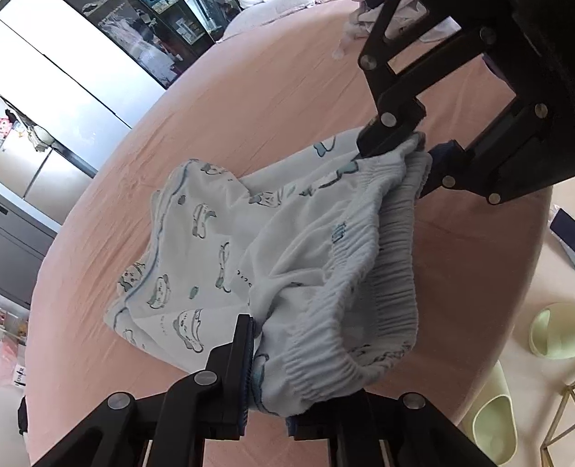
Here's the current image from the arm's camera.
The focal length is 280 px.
In this picture, how far from the camera is the pink bed seen at 268,87? Measure in cm. No need to be exact. Spell it out. forty-seven centimetres
i need the depth for pixel 213,381
Measure in cm. No need to be exact. Spell it out. eight centimetres
In three-dimensional space, how far apart are pixel 146,91 and the pink bed seen at 268,87? Measure in cm. No need to be exact. Spell it out. one hundred sixty-one centimetres
